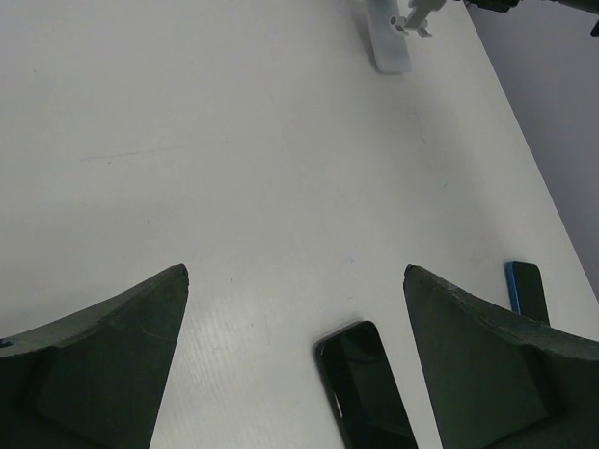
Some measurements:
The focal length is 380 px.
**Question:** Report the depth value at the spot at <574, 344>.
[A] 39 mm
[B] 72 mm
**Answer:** B

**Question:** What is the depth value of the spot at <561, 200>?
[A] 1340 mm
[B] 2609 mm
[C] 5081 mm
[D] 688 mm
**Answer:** D

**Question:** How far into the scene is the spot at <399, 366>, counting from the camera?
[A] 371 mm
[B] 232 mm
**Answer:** A

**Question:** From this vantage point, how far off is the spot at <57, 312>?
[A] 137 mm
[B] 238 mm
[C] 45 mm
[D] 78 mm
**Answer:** B

